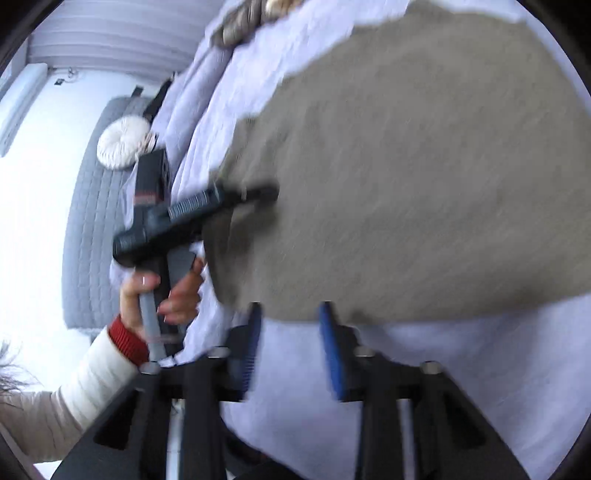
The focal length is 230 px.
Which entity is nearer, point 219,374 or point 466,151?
point 219,374

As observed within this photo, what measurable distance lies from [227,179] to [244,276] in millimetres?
150

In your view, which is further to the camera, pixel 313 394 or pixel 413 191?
pixel 313 394

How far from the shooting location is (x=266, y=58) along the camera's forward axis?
11.23 inches

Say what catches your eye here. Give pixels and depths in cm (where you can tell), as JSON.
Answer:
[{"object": "round white cushion", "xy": [122, 142], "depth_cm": 89.2}, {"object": "sweater", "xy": [406, 185], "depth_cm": 13.5}, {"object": "grey quilted mat", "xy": [92, 222]}]

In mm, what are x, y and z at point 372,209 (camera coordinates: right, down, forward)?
(60, -28, 154)

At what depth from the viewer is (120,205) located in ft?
3.148

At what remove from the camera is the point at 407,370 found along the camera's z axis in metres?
0.067

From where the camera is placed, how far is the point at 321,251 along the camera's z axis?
0.184m

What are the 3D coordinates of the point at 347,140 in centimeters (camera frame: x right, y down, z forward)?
(4.9, -9.1, 17.1)

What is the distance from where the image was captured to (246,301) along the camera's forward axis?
25.1 cm

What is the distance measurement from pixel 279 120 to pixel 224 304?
0.796 feet

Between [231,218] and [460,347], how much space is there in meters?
0.273

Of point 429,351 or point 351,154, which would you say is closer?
point 429,351

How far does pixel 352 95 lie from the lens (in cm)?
16.9

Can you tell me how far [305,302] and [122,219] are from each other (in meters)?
1.209

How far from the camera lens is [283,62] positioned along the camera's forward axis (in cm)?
25.0

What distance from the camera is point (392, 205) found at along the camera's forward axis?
14.3cm
